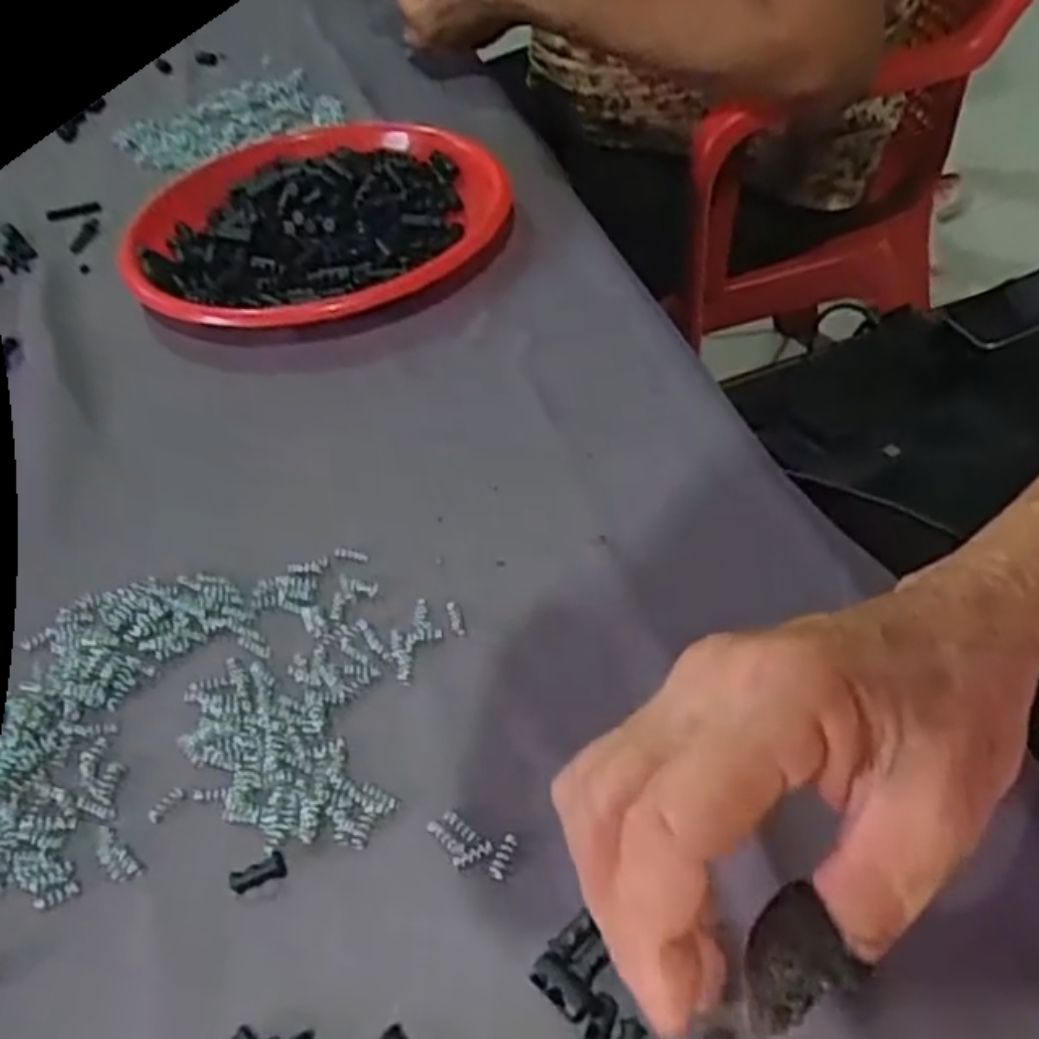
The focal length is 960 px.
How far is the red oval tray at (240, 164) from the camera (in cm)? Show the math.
Edge pixels: (119, 265), (512, 186)
Physical span ~ 23.8 cm
Apparent span = sqrt((512 - 119)**2 + (265 - 186)**2) = 401 px
Distance from the camera = focal length * physical span / apparent span = 960 * 23.8 / 401 = 57.0 cm
